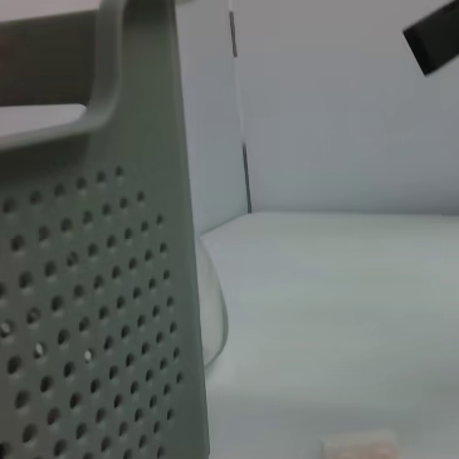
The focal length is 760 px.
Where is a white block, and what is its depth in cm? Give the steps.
Pixel: (351, 455)
Endpoints: (322, 458), (398, 452)
Size in pixels = sqrt((398 - 322)**2 + (458 - 452)**2) = 76 px
True size ~ 3.2 cm
Depth = focal length * true size / size in pixels = 760 * 3.2 / 76 = 32.0 cm
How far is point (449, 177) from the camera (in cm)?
76.4
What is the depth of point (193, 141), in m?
0.736
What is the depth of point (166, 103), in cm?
26.4
